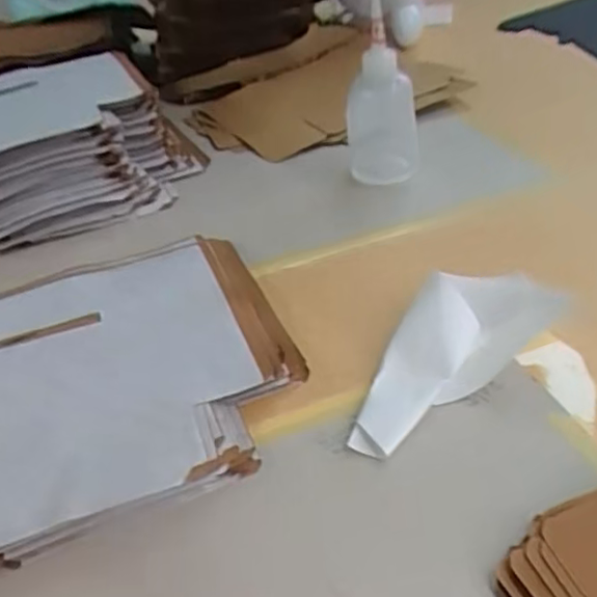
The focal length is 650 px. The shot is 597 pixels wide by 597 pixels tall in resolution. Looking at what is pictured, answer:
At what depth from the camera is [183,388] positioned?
1.332 feet

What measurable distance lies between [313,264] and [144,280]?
13.1 cm

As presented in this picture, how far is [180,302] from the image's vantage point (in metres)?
0.48

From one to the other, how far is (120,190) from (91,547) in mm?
359

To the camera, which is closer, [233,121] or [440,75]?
[440,75]

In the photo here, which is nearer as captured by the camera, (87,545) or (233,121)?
(87,545)

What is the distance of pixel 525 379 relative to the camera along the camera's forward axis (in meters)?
0.40

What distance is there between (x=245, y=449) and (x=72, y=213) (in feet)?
1.09

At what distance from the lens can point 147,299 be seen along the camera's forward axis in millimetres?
487

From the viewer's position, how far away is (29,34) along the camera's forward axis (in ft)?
2.87

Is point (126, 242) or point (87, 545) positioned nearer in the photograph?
point (87, 545)

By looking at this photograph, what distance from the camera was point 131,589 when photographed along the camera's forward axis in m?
0.32

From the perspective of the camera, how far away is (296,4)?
838mm

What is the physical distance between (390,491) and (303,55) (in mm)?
651

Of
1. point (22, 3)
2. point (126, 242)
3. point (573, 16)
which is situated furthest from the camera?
point (22, 3)

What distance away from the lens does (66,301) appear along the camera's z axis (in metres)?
0.50

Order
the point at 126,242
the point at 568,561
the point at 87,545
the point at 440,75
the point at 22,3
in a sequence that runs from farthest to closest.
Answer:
the point at 22,3 → the point at 440,75 → the point at 126,242 → the point at 87,545 → the point at 568,561

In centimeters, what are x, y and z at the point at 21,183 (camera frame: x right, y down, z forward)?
(-23.7, -9.8, 58.4)

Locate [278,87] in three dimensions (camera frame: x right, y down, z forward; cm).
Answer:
(-2.5, -27.8, 88.2)

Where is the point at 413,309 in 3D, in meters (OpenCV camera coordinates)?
(0.077, 0.008, 0.430)

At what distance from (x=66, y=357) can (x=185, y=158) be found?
0.996 feet

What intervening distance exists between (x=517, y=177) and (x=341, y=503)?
0.41m

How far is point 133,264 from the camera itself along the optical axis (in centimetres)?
53.3
